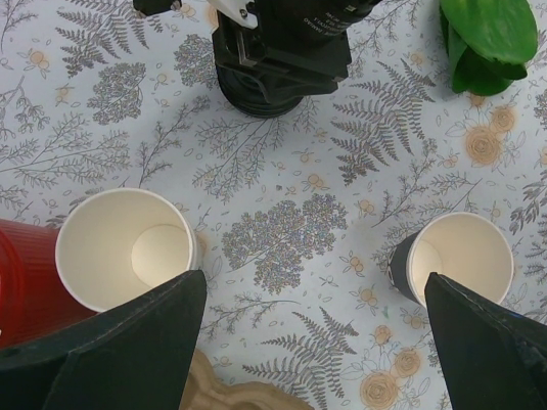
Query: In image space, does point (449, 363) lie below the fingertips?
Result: yes
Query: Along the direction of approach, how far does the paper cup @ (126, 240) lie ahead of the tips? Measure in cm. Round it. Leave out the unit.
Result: 14
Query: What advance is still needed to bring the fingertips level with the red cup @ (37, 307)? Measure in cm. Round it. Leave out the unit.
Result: 5
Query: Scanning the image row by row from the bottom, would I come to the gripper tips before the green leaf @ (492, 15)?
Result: yes
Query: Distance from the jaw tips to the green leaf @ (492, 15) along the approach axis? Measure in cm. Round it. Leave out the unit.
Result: 33
